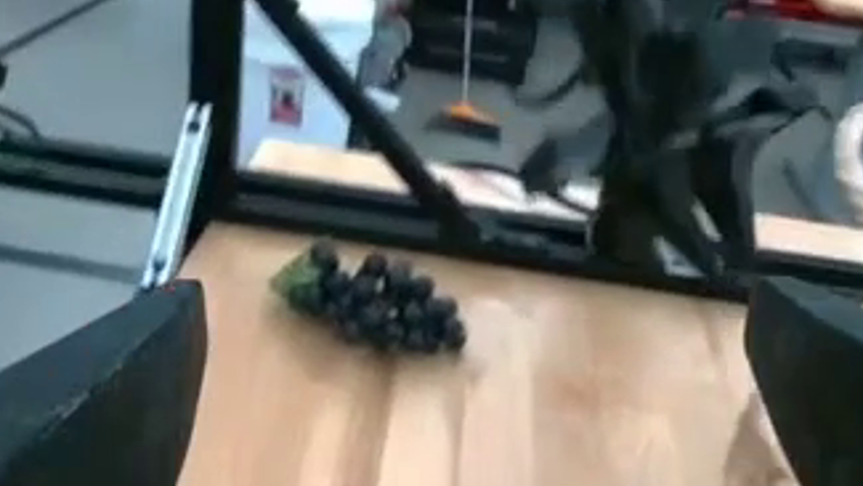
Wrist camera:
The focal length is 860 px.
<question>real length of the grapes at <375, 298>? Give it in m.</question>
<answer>about 0.138 m</answer>
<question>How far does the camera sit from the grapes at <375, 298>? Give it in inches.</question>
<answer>about 23.1 in</answer>
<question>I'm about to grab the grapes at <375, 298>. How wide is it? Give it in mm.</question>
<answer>about 62 mm</answer>
